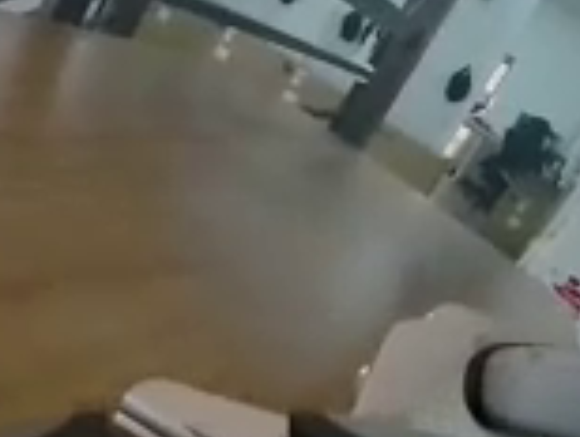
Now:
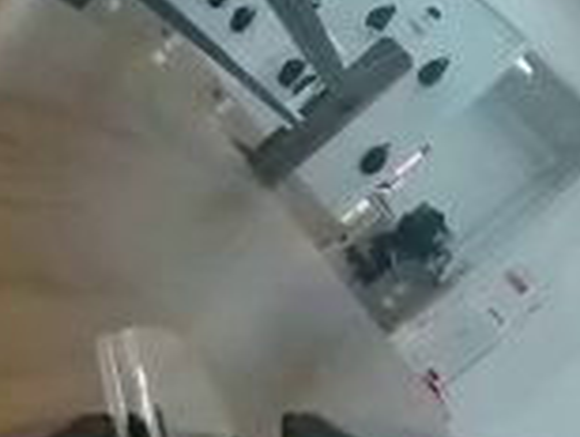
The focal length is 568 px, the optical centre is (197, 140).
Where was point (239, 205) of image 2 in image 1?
[332, 171]
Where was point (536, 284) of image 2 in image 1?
out of view
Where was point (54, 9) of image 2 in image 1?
[112, 47]
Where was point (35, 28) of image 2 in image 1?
[102, 69]
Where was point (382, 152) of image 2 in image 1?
[465, 76]
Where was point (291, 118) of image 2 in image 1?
[363, 71]
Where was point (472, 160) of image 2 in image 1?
[558, 56]
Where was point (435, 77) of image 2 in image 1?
out of view
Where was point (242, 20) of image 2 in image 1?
out of view
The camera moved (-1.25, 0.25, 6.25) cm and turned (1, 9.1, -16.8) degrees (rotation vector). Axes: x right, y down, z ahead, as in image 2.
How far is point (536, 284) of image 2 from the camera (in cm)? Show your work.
In image 1: out of view, so can't triangulate
Depth ≈ 259.9 cm
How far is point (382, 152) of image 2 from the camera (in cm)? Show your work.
In image 1: (465, 76)
Lens distortion: too large to triangulate
Depth ≈ 380.0 cm
